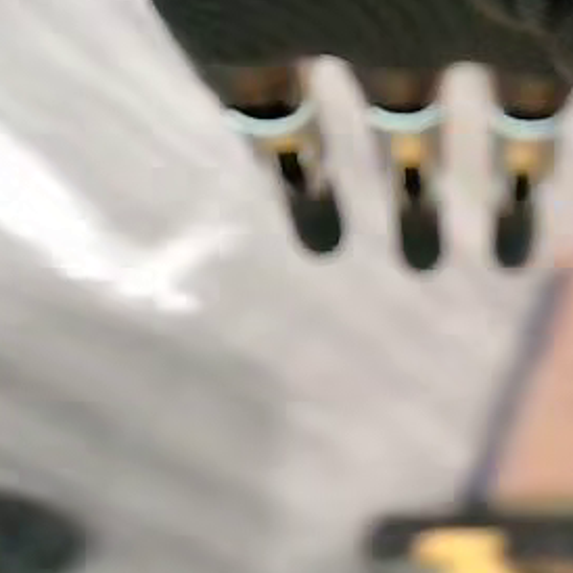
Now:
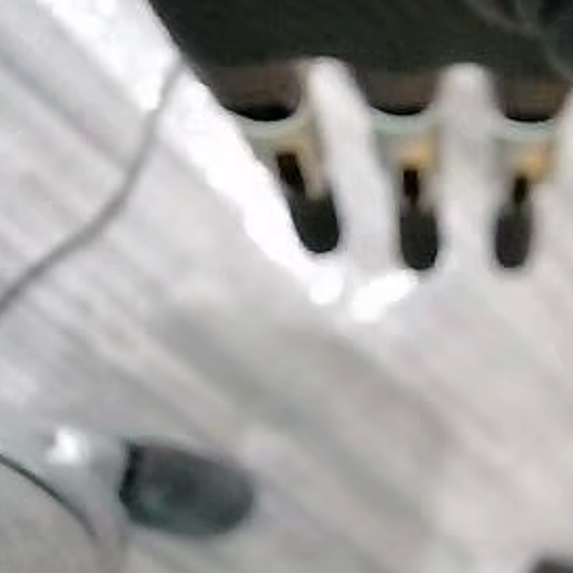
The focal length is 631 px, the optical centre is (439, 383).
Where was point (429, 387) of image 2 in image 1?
[239, 364]
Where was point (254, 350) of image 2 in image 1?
[25, 345]
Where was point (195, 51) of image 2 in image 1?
on the gripper
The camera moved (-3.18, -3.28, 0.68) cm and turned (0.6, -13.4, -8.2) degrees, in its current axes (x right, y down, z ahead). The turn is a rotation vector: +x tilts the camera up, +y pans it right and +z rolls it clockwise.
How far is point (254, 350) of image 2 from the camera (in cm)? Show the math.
In image 1: (25, 345)
Lens distortion: small
Without the rotation = (25, 345) rotated by (-0.6, 13.4, 8.2) degrees = (219, 313)
Disparity in y = 313 - 350 = -37 px
Pixels from centre = 313 - 383 = -70 px
Depth = (focal length * move down - pixels from centre * move ahead) / disparity = (631 * (-3.28) - (-70) * 0.68) / (-37) = (-2069.68 - (-47.6)) / (-37) = -2022.08 / (-37) = 54.7 cm
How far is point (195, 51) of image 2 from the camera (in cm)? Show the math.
In image 1: it moves with the camera, so can't triangulate
Estimated depth ≈ 8.8 cm
